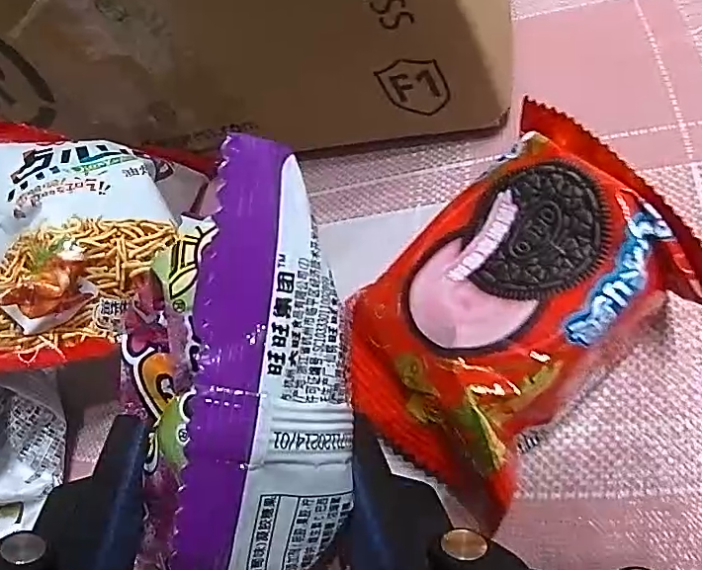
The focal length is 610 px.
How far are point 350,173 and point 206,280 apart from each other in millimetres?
94

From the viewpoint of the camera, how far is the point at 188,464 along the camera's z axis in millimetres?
89

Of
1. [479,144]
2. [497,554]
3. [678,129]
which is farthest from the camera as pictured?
[479,144]

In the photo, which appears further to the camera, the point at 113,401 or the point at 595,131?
the point at 113,401

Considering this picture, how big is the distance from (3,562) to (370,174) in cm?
14.1

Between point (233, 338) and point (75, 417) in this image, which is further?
point (75, 417)

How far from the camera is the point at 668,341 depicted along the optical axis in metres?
0.112

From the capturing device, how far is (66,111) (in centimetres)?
18.9

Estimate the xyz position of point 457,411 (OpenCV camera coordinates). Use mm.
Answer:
(18, 21, 99)

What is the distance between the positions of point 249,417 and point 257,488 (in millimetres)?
12

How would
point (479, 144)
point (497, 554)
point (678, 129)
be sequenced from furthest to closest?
point (479, 144)
point (678, 129)
point (497, 554)

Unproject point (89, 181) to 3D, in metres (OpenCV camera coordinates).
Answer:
(-0.070, -0.029, 0.152)

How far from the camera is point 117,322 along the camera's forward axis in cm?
13.8

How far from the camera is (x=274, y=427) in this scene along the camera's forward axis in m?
0.094

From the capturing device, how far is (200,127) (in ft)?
0.598

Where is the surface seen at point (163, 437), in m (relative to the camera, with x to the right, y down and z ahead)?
(-0.034, 0.029, 0.107)

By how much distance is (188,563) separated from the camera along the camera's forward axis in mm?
88

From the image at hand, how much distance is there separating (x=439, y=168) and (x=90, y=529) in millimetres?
127

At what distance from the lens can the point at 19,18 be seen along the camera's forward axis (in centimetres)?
14.9

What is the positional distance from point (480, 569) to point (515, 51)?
0.498ft

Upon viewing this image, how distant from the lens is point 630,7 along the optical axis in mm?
163

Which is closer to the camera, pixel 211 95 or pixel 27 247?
pixel 27 247

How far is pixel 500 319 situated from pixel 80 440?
138 millimetres
